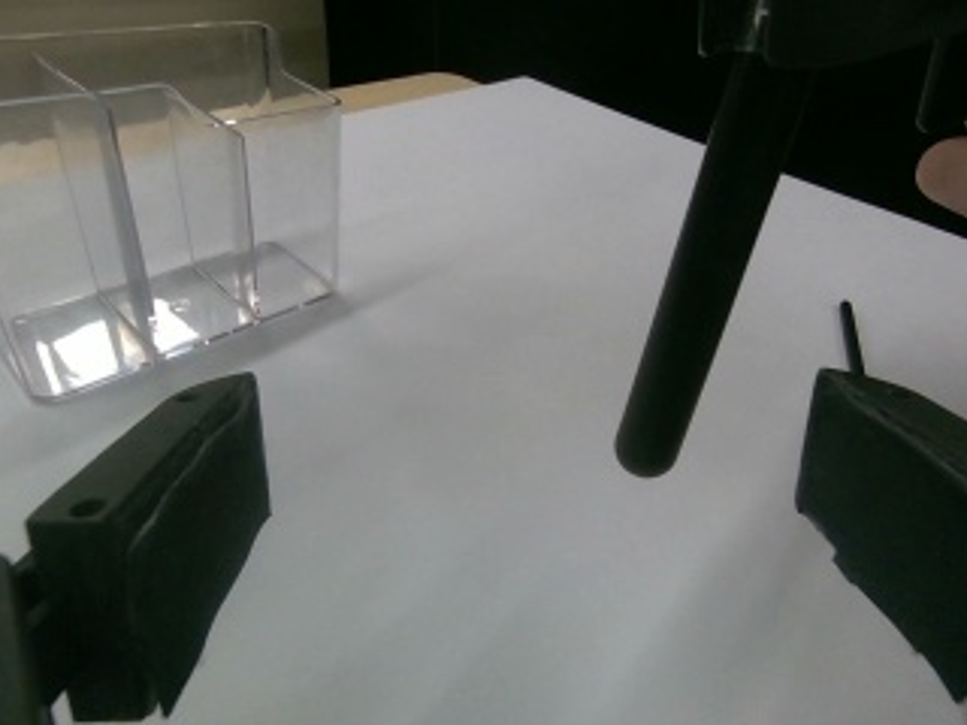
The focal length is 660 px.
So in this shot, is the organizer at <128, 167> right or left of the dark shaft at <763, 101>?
left
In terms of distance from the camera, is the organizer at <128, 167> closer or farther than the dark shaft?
farther
